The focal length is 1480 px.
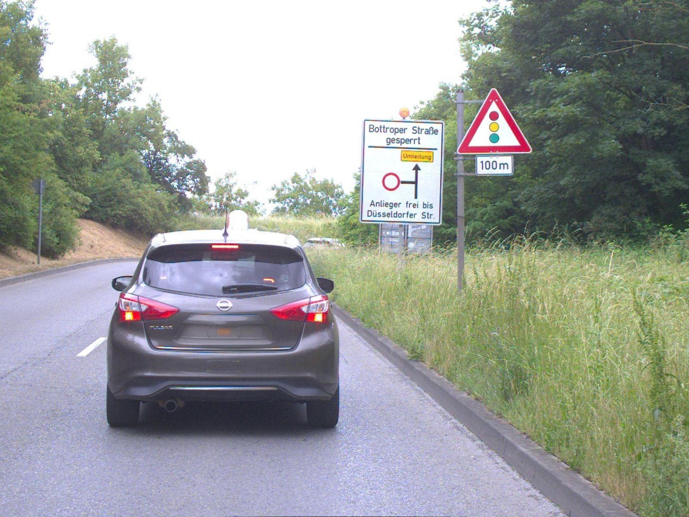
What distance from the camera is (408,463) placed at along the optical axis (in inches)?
389

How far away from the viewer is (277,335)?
1076 centimetres

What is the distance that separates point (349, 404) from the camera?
1311 cm

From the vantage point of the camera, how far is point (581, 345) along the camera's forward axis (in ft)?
36.6

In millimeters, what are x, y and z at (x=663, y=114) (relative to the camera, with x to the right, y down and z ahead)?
(7748, -3468, 35823)

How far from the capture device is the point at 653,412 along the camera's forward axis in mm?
7957

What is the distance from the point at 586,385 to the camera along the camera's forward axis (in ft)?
31.9

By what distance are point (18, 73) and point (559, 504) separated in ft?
118

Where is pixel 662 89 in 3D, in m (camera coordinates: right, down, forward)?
(7.63, -4.02, 35.47)

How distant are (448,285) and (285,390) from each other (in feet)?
23.8

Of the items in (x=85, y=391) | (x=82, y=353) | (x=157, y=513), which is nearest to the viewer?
(x=157, y=513)

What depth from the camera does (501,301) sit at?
44.9 ft

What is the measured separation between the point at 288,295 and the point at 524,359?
1853 mm

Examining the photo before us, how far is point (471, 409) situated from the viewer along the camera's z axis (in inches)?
470

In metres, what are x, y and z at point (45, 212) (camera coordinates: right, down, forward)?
(-9.87, -1.52, 48.61)

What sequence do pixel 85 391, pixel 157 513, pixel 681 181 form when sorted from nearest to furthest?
pixel 157 513, pixel 85 391, pixel 681 181

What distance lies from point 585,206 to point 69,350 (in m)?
26.7

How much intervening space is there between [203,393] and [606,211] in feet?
111

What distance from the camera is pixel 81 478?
9.07 meters

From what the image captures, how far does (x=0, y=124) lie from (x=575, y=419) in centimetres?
3201

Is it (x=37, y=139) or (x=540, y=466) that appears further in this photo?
(x=37, y=139)

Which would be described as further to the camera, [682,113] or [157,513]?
[682,113]

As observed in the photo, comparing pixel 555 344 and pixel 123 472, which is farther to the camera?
pixel 555 344
